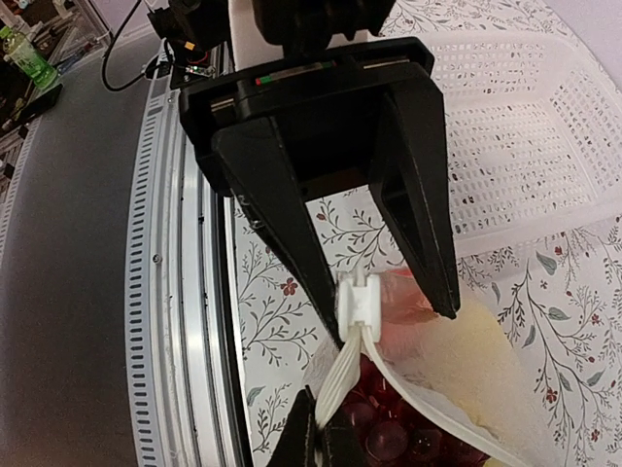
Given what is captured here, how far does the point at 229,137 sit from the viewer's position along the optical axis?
0.10 metres

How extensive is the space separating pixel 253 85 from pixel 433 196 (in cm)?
7.2

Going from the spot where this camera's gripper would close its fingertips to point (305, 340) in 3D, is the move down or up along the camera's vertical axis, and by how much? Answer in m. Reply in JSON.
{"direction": "down", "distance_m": 0.057}

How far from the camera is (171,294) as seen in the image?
1.173ft

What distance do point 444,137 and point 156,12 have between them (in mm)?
503

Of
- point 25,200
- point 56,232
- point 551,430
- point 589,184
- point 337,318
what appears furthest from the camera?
point 25,200

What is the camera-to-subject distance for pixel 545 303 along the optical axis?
29.9 cm

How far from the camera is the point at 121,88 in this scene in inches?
20.08

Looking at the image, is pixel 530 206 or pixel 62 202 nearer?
pixel 530 206

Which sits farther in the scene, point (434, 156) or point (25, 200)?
point (25, 200)

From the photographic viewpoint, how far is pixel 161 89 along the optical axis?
0.50m

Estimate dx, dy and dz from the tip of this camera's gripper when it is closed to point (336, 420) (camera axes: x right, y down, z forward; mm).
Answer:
(5, -6, -21)

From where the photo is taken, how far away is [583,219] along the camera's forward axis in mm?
237

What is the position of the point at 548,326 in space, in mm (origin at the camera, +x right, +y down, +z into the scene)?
(258, 104, 289)

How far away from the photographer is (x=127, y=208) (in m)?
0.41

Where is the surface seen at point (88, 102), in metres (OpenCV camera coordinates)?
(-0.458, -0.263, 0.536)

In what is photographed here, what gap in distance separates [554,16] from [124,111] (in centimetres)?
91.3

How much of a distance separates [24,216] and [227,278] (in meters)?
0.45

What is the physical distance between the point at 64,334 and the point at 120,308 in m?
0.11

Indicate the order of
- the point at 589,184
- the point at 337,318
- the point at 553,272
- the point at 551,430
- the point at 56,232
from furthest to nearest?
the point at 56,232, the point at 589,184, the point at 553,272, the point at 551,430, the point at 337,318

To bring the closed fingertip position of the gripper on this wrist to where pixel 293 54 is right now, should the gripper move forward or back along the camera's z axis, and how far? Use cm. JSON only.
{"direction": "forward", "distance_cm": 2.1}

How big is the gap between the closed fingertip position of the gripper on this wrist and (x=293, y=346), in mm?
238

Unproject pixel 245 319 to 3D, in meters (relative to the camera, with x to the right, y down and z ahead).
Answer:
(-0.071, 0.093, 0.338)

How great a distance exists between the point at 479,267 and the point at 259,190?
1.003 feet

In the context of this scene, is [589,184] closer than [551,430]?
No

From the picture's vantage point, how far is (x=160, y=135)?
458 mm

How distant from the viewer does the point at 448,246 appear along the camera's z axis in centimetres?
10.1
